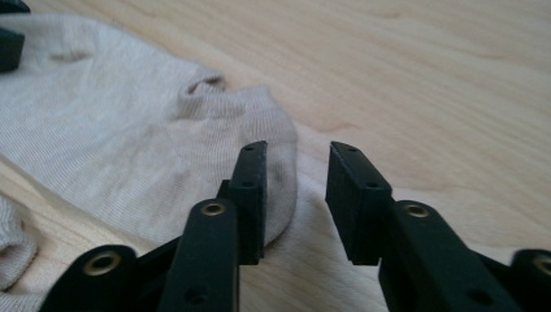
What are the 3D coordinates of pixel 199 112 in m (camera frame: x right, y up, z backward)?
(-0.031, 0.018, -0.117)

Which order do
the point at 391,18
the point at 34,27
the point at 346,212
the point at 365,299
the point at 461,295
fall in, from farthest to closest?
the point at 391,18 → the point at 34,27 → the point at 365,299 → the point at 346,212 → the point at 461,295

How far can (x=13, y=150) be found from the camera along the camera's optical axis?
0.381 ft

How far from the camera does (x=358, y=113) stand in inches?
5.45

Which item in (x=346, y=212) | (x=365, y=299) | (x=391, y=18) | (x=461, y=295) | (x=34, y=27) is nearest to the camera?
(x=461, y=295)

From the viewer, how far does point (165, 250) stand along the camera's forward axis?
0.064 metres

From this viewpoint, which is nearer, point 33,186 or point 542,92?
point 33,186

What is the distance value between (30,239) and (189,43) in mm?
116

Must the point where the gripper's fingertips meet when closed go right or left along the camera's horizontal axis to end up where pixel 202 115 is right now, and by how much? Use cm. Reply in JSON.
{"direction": "left", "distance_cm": 3.9}

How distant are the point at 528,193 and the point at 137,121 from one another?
0.550 feet

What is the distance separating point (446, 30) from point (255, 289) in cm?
18.3

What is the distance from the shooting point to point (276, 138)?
4.35 inches

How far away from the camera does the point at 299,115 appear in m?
0.137

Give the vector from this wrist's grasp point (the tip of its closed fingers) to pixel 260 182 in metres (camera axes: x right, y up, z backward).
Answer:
(-0.013, 0.000, 0.038)

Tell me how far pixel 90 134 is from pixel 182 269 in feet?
0.272

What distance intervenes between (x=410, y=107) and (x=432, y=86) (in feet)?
0.070

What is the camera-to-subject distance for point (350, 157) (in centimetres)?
8.5

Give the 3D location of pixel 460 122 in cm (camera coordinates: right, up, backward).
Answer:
(9.1, 1.6, -13.8)

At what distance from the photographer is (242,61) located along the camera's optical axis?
6.02 inches

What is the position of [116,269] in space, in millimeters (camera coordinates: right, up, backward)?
(-31, -22, -55)

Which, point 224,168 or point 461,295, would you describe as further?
point 224,168

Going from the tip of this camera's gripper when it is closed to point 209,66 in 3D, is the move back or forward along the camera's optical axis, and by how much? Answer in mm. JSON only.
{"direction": "forward", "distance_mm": 36}

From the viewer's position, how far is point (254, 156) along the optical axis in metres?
0.086

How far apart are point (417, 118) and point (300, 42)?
7.6 centimetres

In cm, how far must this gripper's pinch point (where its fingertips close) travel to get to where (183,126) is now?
4.9

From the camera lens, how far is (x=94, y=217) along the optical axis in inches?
4.16

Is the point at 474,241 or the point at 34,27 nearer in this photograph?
the point at 474,241
